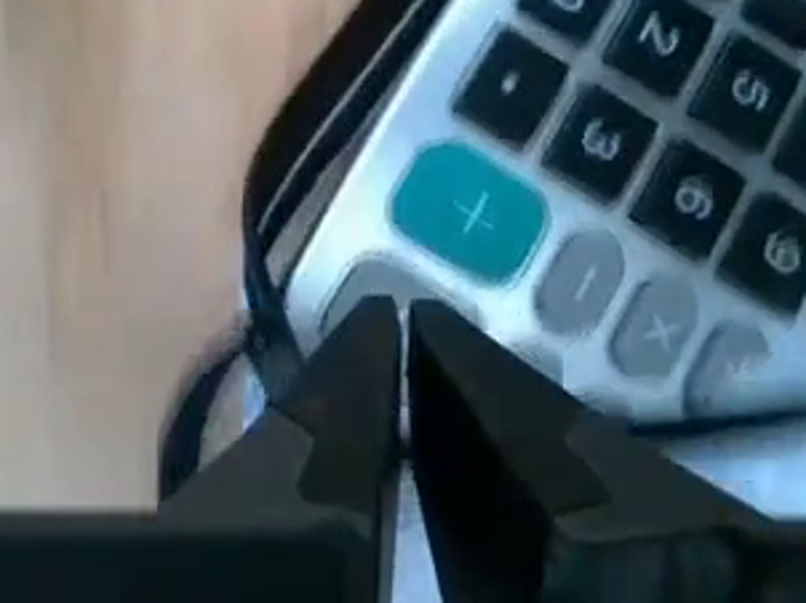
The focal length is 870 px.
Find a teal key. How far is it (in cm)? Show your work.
Location: (468, 209)
Edges: (406, 173), (534, 250)
Size in pixels = sqrt((534 - 406)**2 + (250 - 173)**2) = 149 px
Actual size ~ 2.3 cm
Distance = focal length * actual size / size in pixels = 870 * 2.3 / 149 = 13.4 cm
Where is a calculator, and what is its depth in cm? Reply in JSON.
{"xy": [705, 150], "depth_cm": 13.7}
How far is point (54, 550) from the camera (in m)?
0.03
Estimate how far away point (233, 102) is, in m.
0.14
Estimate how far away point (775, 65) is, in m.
0.14
